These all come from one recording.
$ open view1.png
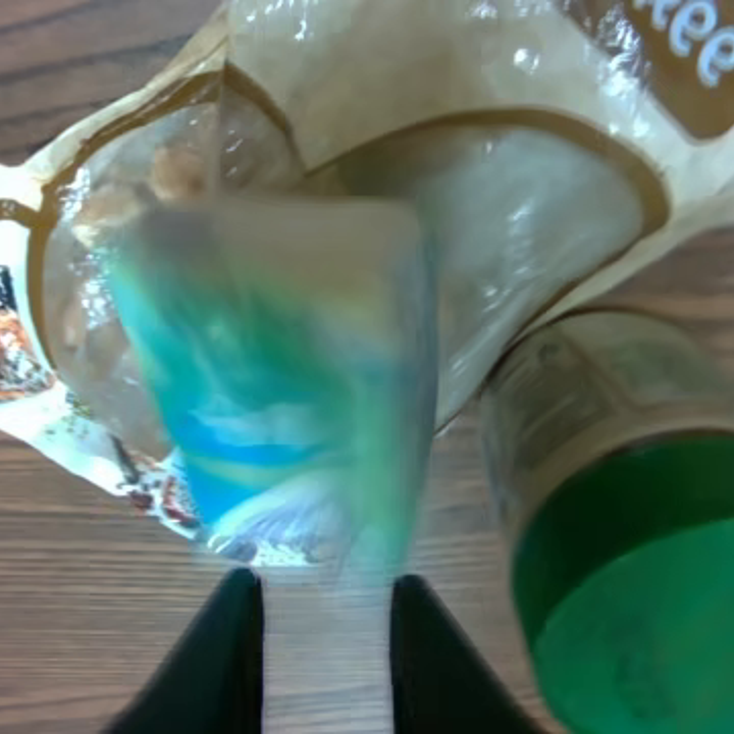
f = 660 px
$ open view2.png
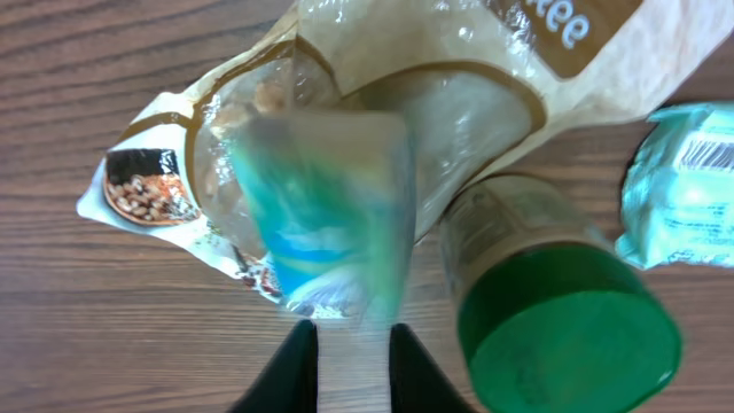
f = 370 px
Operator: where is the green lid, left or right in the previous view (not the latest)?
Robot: right
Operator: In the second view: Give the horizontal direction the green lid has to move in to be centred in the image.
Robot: left
